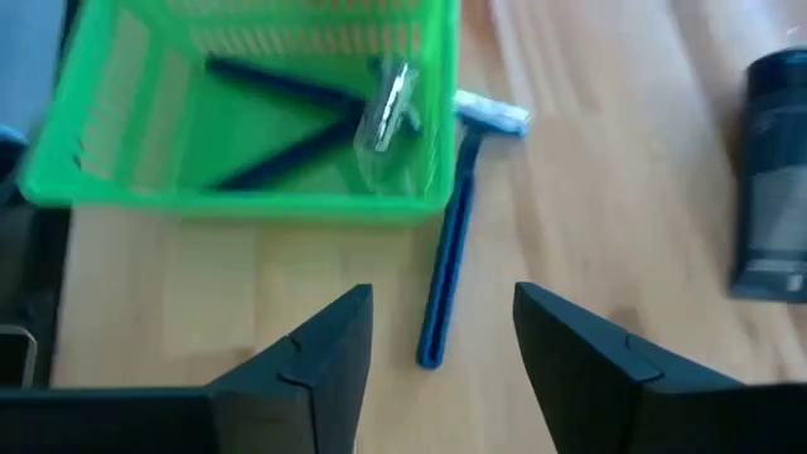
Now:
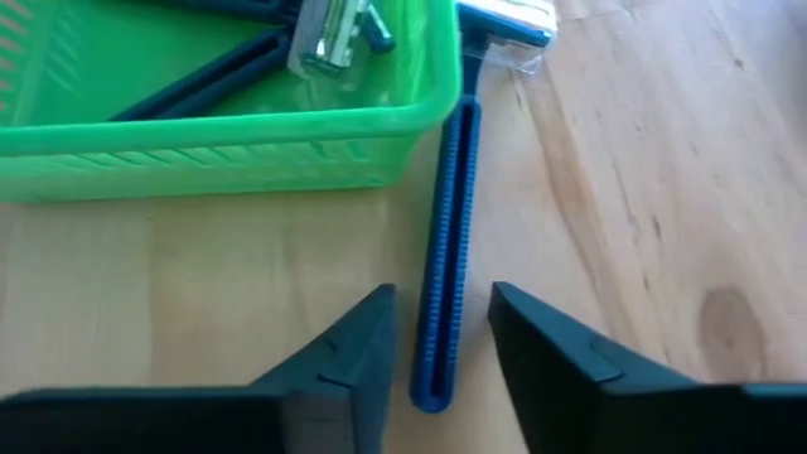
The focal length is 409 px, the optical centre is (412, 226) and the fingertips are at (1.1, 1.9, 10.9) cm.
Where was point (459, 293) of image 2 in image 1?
[452, 295]
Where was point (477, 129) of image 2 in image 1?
[472, 192]
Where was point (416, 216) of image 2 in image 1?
[429, 244]
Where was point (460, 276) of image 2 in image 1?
[453, 285]
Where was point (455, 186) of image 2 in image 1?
[455, 229]
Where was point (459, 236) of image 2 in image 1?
[455, 260]
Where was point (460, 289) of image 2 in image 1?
[453, 292]
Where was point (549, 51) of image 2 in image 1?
[527, 138]
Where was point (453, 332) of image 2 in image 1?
[446, 318]
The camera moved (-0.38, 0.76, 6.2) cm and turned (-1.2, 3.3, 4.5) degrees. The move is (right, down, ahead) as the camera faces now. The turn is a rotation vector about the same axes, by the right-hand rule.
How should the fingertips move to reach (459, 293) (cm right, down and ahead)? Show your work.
In image 1: (452, 295)
Lens distortion: small
Corrected for the turn = (452, 295) rotated by (1.2, -3.3, -4.5) degrees = (433, 284)
Shift in x = 433 - 459 = -26 px
Pixels from centre = 433 - 412 = 21 px
Depth = (focal length * move right - pixels from centre * move ahead) / shift = (409 * (-0.38) - 21 * 6.2) / (-26) = (-155.42 - 130.2) / (-26) = -285.62 / (-26) = 11.0 cm
Right of the camera = (x - centre x) * depth / focal length = (459 - 412) * 11.0 / 409 = 1.3 cm
Down from the camera = (y - centre y) * depth / focal length = (293 - 226) * 11.0 / 409 = 1.8 cm
From the fingertips = (right, down, depth) - fingertips = (1.3, 1.8, 11.0) - (1.1, 1.9, 10.9) = (0.2, -0.1, 0.1) cm
Between the fingers? yes
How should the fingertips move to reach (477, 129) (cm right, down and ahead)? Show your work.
In image 1: (472, 192)
Lens distortion: small
Corrected for the turn = (472, 192) rotated by (1.2, -3.3, -4.5) degrees = (445, 180)
Shift in y = 180 - 129 = 51 px
Pixels from centre = 180 - 226 = -46 px
Depth = (focal length * move down - pixels from centre * move ahead) / shift = (409 * 0.76 - (-46) * 6.2) / 51 = (310.84 - (-285.2)) / 51 = 596.04 / 51 = 11.7 cm
Right of the camera = (x - centre x) * depth / focal length = (477 - 412) * 11.7 / 409 = 1.9 cm
Down from the camera = (y - centre y) * depth / focal length = (129 - 226) * 11.7 / 409 = -2.8 cm
From the fingertips = (right, down, depth) - fingertips = (1.9, -2.8, 11.7) - (1.1, 1.9, 10.9) = (0.8, -4.7, 0.8) cm
Between the fingers? no
